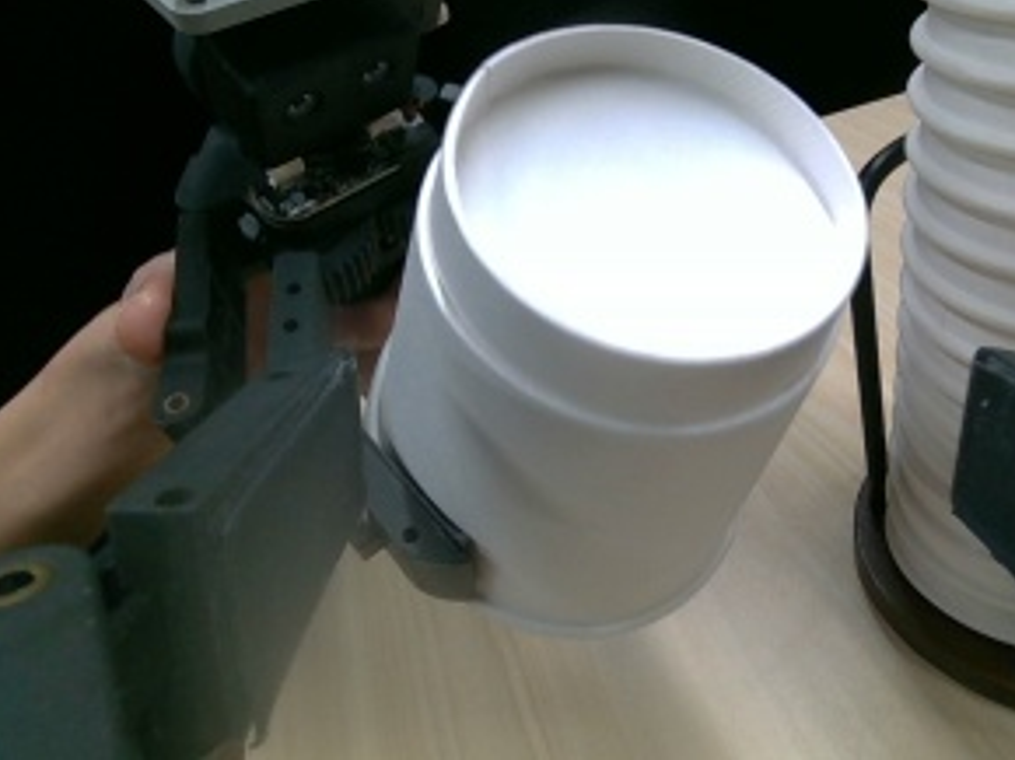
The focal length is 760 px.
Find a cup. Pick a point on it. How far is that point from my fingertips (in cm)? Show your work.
Where the fingertips would meet: at (650, 383), depth ~ 11.2 cm
Cup: at (621, 320), depth ~ 9.8 cm
Forward = object depth - fingertip depth = 9.8 - 11.2 = -1.4 cm
Right of the fingertips ~ -0.5 cm
Down from the fingertips ~ -0.9 cm
Total distance = sqrt(forward**2 + right**2 + down**2) = sqrt((-1.4)**2 + (-0.5)**2 + (-0.9)**2) = 1.7 cm
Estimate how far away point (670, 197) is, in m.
0.111
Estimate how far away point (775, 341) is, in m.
0.096
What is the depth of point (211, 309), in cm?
16.0
